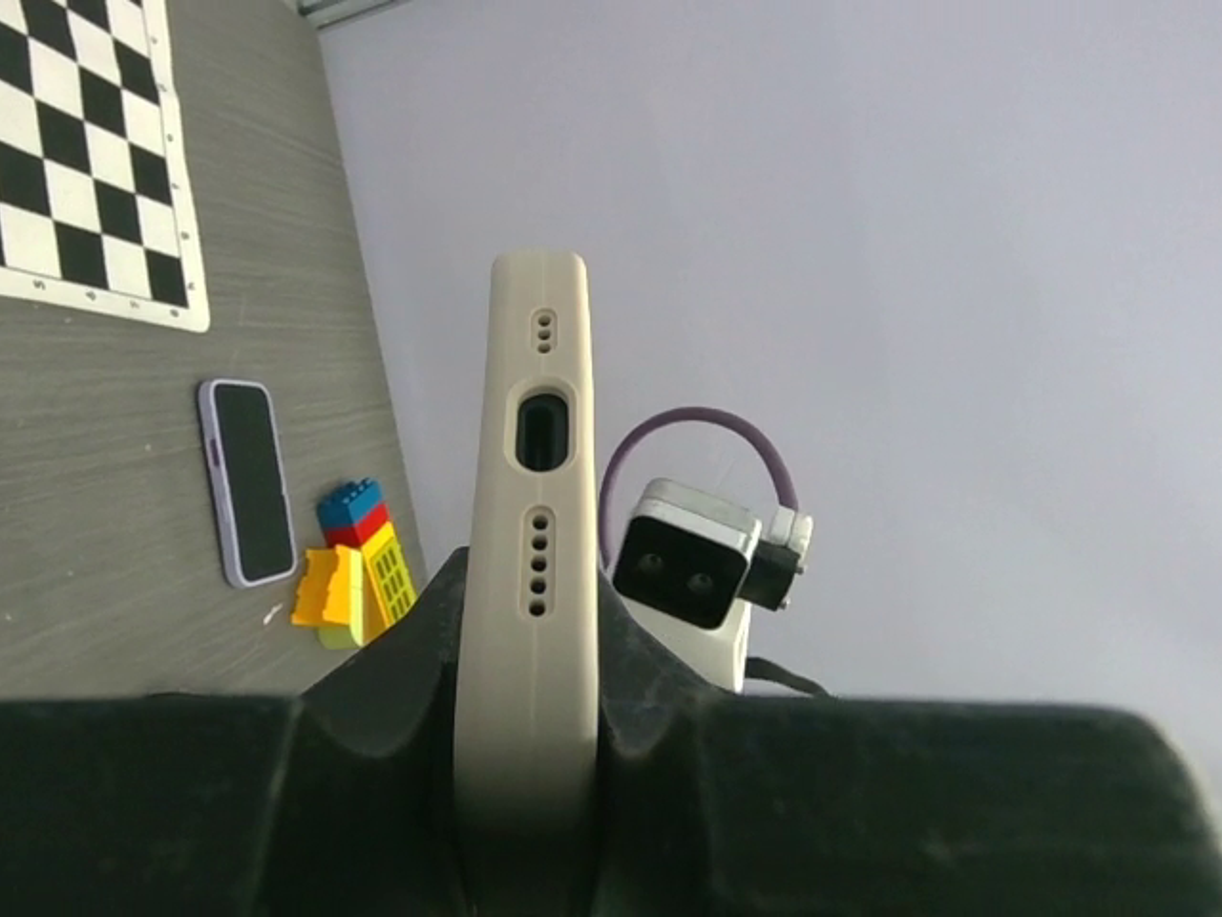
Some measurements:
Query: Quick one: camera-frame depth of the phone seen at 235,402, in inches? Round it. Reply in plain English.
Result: The estimated depth of the phone seen at 235,402 from the camera is 24 in.
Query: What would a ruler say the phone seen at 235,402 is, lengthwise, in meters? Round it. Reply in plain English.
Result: The real-world length of the phone seen at 235,402 comes to approximately 0.15 m.
